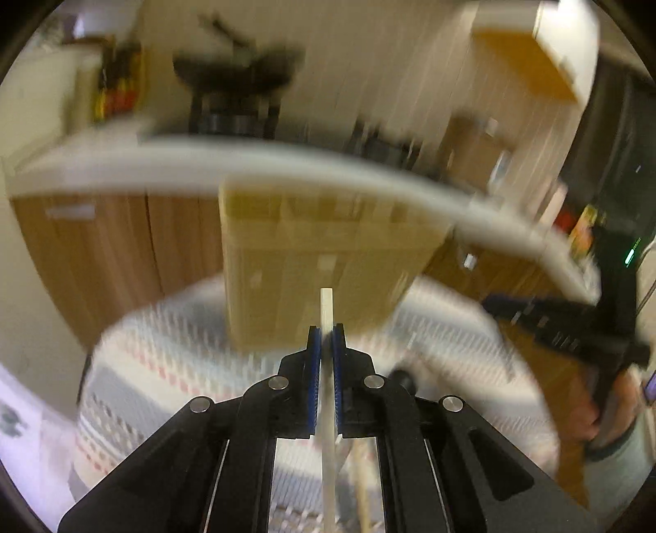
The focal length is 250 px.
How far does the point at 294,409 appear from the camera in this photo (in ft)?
0.235

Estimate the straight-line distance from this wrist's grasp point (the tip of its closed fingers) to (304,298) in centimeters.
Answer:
6.0

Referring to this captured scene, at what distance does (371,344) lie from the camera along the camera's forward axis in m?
0.279

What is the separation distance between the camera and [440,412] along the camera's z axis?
0.206 feet

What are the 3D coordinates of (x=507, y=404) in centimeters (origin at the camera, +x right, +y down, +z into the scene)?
(24.5, 18.1, 24.3)

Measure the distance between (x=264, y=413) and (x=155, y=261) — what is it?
430 mm

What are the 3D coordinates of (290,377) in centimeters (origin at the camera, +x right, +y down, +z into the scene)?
(-1.3, 3.8, 8.4)

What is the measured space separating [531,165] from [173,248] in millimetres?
1460

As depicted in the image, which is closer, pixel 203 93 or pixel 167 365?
pixel 167 365

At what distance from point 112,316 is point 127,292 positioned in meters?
0.121

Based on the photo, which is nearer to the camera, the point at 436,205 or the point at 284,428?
the point at 284,428

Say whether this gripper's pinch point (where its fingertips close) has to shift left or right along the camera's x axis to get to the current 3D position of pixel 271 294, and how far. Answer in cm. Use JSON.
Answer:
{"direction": "left", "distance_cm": 3.9}

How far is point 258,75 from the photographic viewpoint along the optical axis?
0.358 m

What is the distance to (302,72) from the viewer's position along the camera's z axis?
0.647m

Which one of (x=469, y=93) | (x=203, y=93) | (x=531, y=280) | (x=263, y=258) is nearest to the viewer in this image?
(x=263, y=258)

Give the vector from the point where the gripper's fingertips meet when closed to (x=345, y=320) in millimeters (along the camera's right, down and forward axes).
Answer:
(18, 11, 107)

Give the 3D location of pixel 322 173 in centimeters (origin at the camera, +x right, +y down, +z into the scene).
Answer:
(-0.7, -13.6, 33.4)

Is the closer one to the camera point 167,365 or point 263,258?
point 263,258

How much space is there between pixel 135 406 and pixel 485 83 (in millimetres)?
1413

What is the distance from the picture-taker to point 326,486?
0.292 ft

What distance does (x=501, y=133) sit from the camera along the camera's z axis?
0.560 meters

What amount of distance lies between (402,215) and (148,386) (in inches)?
11.67

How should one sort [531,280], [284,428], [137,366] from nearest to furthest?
[284,428], [137,366], [531,280]

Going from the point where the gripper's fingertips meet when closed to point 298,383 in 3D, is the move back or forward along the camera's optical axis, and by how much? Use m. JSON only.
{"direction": "back", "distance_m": 0.049}

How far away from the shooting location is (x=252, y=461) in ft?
0.153

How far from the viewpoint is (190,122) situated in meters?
0.426

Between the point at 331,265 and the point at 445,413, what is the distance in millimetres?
124
